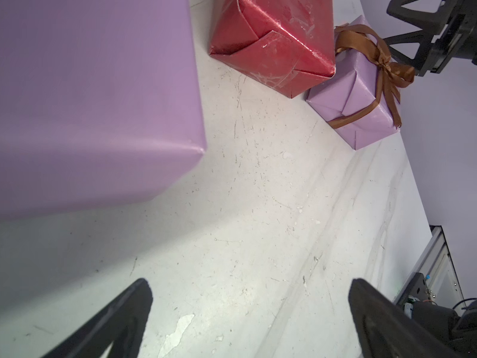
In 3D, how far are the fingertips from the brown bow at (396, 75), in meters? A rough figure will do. 0.39 meters
